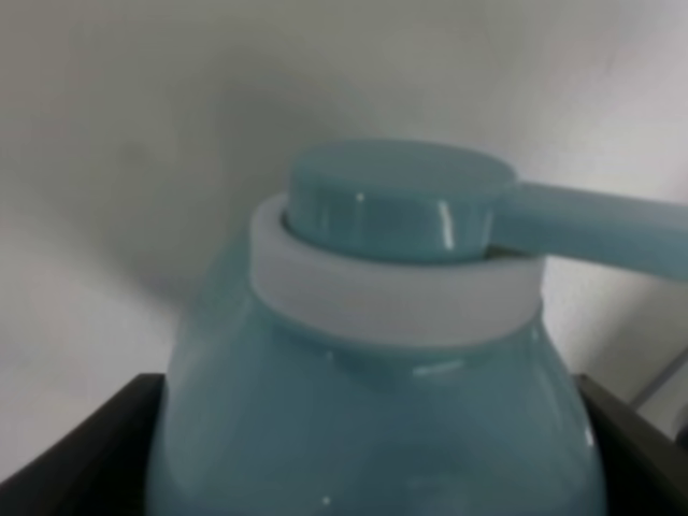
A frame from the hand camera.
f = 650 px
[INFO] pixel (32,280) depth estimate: 5.2 inches
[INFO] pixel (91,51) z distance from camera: 4.6 inches
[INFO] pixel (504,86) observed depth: 4.9 inches
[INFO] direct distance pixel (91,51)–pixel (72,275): 1.8 inches
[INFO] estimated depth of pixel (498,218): 5.3 inches
